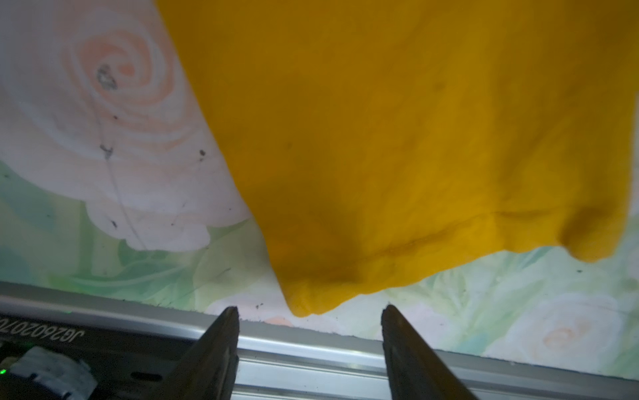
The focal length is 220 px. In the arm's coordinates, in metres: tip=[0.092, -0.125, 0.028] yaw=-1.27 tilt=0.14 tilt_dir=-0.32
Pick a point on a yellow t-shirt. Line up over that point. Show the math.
Yellow t-shirt: at (420, 129)
Where the gripper would land: (306, 287)
Offset right in the picture ≈ 0.046 m
Offset up in the picture ≈ 0.072 m
Picture right, in the arm's axes = (cos(yaw), sin(yaw)) = (cos(-1.27), sin(-1.27)) = (0.296, -0.955)
Picture up, in the arm's axes = (-sin(yaw), cos(yaw)) = (0.955, 0.296)
Move = offset right * picture right + offset up * picture up = 0.046 * (0.296, -0.955) + 0.072 * (0.955, 0.296) = (0.082, -0.023) m
New position = tip + move = (0.092, -0.125) + (0.082, -0.023) = (0.174, -0.148) m
Distance to move = sqrt(0.082^2 + (-0.023)^2) = 0.085 m
Lined up before moving (within 0.02 m)? 0.085 >= 0.02, so no
